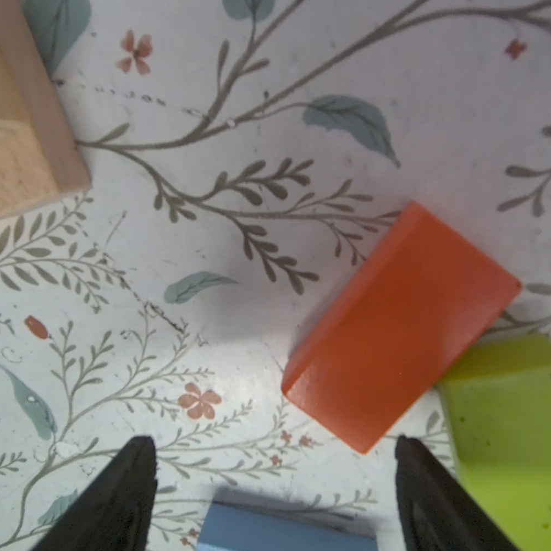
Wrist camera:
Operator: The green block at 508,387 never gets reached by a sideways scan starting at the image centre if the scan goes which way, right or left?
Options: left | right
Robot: left
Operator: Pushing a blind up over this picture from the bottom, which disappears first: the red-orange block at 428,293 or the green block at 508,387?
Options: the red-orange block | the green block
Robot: the green block
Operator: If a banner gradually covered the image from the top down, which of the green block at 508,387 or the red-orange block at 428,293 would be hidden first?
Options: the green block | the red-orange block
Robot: the red-orange block
